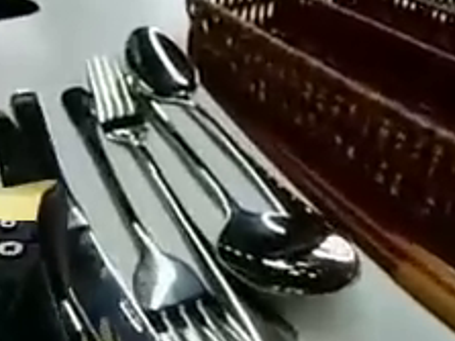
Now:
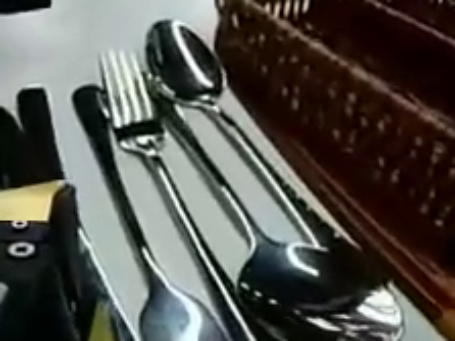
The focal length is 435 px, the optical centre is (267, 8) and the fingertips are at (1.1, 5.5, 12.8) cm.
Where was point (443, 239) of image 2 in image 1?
[399, 206]
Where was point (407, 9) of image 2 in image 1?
[363, 9]
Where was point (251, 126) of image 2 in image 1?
[223, 116]
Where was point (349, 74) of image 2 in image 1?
[309, 67]
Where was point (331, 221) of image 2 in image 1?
[297, 193]
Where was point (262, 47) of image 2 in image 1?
[230, 48]
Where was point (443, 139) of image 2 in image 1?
[393, 118]
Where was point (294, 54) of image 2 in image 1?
[259, 53]
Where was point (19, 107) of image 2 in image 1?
[13, 108]
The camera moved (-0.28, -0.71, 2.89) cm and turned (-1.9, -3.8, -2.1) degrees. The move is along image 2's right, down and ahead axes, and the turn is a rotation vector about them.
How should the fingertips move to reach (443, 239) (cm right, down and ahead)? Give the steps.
In image 1: (399, 206)
Lens distortion: too large to triangulate
Depth by eye ≈ 14.5 cm
Right of the camera ≈ 7.0 cm
Down from the camera ≈ 9.2 cm
Offset = (right, down, depth) - fingertips = (7.0, 9.2, 14.5) - (1.1, 5.5, 12.8) = (5.9, 3.7, 1.7) cm
Between the fingers? no
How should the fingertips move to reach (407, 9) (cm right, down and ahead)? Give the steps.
In image 1: (363, 9)
Lens distortion: too large to triangulate
Depth by eye ≈ 35.2 cm
Right of the camera ≈ 11.8 cm
Down from the camera ≈ 0.1 cm
Offset = (right, down, depth) - fingertips = (11.8, 0.1, 35.2) - (1.1, 5.5, 12.8) = (10.7, -5.4, 22.4) cm
Between the fingers? no
